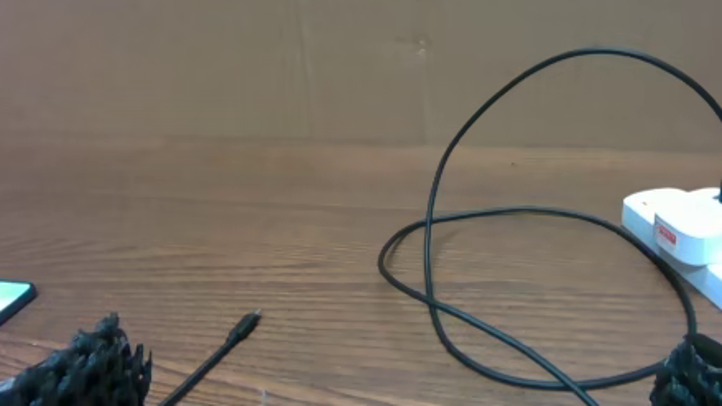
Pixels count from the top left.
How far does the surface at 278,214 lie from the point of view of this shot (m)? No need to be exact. 0.54
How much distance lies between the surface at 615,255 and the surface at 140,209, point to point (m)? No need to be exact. 0.47
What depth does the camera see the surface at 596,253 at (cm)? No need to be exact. 41
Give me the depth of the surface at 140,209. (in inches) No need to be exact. 23
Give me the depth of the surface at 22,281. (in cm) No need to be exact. 49
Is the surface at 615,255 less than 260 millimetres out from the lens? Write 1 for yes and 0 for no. 0
